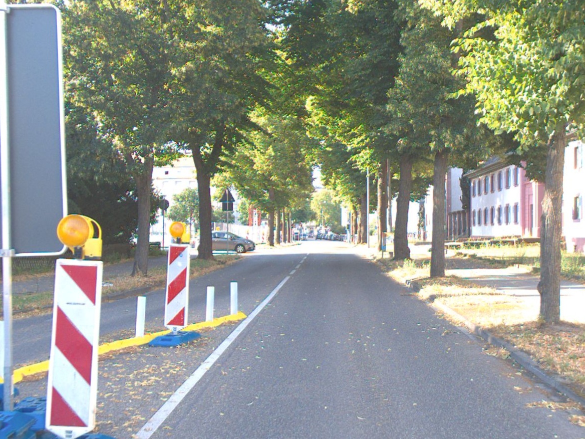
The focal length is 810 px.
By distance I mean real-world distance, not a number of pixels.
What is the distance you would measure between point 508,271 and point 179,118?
38.5 ft

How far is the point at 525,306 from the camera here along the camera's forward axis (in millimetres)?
14435

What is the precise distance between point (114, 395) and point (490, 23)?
7351 millimetres

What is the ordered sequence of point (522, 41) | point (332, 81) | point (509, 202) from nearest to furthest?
point (522, 41), point (332, 81), point (509, 202)

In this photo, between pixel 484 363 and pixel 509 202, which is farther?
pixel 509 202

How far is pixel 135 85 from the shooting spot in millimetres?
22416

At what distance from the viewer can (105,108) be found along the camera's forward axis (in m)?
21.2

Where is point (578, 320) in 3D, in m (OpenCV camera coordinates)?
(4.37, 1.48, 12.08)

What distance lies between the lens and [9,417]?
5.43 m

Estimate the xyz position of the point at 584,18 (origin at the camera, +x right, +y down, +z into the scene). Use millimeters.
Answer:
(3732, -2450, 10104)

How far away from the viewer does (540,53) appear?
10.7m

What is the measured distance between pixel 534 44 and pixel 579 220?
4006cm

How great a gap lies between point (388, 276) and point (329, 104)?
14.0 metres

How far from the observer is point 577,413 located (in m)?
6.85

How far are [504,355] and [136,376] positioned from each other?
4.46 meters

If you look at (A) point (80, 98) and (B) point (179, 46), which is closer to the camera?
(A) point (80, 98)

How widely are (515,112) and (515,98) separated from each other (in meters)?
1.03

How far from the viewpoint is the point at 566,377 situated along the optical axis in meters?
7.99

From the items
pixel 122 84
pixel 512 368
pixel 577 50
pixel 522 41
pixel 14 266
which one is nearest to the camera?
pixel 14 266

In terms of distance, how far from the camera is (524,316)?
12621 millimetres

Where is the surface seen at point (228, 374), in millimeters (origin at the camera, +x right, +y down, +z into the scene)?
(-668, 1547, 8542)

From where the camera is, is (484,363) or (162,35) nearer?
(484,363)

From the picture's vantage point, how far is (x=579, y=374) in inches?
312
